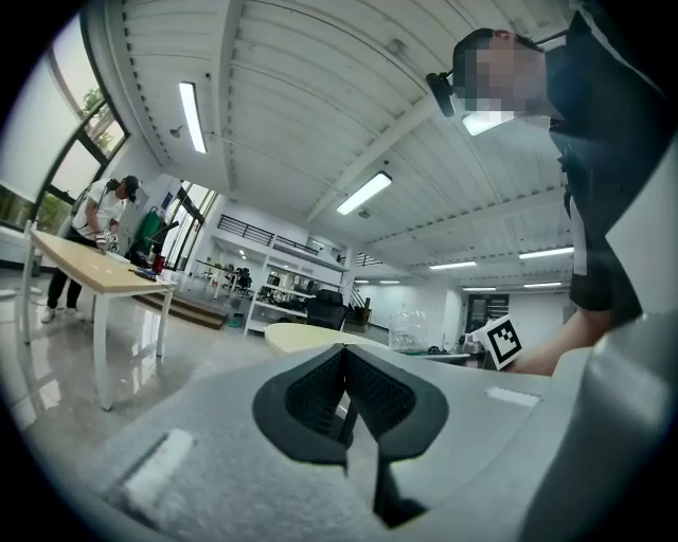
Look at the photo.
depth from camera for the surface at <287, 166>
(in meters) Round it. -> 2.29 meters.
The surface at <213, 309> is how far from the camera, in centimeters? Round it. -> 252 centimeters.
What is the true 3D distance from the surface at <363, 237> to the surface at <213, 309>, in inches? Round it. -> 153 inches.
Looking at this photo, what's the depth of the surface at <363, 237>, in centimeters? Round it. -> 432 centimeters.
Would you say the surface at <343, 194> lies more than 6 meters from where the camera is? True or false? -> False.
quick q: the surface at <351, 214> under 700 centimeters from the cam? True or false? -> True.
